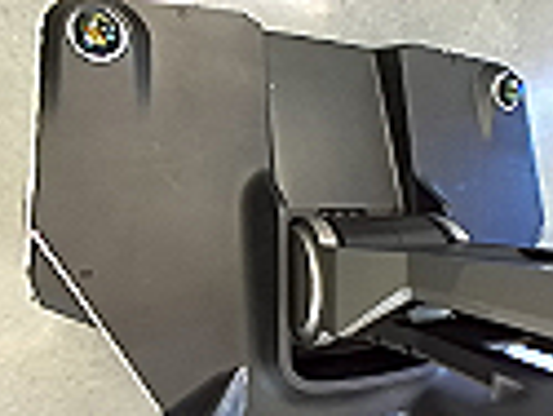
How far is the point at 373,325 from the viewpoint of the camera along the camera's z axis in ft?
1.051

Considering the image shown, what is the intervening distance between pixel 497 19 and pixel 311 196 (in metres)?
0.837

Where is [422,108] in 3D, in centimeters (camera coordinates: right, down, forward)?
(19.7, -13.4, 53.0)

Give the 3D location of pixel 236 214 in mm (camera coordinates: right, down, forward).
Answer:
(-41, 7, 418)

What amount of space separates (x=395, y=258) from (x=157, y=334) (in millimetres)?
235

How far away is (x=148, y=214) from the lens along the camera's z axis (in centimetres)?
40.0

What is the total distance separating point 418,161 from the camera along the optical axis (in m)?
0.513

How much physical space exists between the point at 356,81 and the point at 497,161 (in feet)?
0.766

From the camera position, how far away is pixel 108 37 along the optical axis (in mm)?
399

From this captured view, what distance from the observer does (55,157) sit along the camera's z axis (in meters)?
0.386

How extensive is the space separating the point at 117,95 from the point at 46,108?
6.3 centimetres

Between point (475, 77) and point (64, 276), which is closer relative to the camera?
point (64, 276)

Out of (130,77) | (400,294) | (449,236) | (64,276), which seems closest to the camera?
(400,294)

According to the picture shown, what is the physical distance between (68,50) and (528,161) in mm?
607

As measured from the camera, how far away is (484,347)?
25.5cm

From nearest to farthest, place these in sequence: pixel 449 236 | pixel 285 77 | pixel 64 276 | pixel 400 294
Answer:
1. pixel 400 294
2. pixel 64 276
3. pixel 449 236
4. pixel 285 77

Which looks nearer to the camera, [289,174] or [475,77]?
[289,174]

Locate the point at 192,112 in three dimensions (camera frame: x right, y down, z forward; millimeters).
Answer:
(-88, -100, 429)

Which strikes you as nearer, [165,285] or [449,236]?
[165,285]

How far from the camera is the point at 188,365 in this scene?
386 mm

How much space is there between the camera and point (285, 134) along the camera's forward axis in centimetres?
49.5

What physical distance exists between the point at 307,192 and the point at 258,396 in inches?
9.02

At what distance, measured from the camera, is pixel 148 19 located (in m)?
0.428
